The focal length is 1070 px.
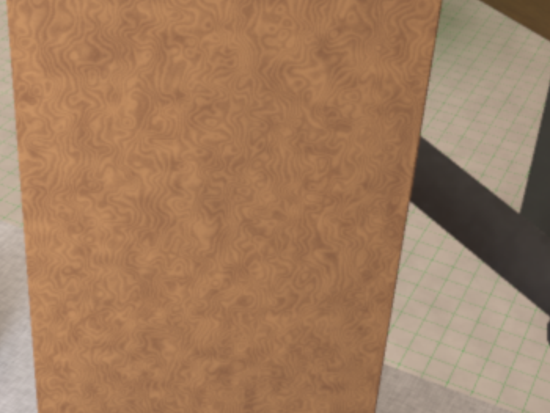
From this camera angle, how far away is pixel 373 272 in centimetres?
64.1

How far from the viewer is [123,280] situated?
0.62m

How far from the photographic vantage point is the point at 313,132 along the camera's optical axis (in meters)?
0.58

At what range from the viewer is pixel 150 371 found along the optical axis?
668mm

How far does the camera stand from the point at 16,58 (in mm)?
532

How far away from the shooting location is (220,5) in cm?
52.8

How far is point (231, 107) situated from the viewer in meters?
0.56

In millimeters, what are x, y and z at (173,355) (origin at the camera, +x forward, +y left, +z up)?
(662, 62, -92)

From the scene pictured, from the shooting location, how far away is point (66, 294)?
2.048 feet

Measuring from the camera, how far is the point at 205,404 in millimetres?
690
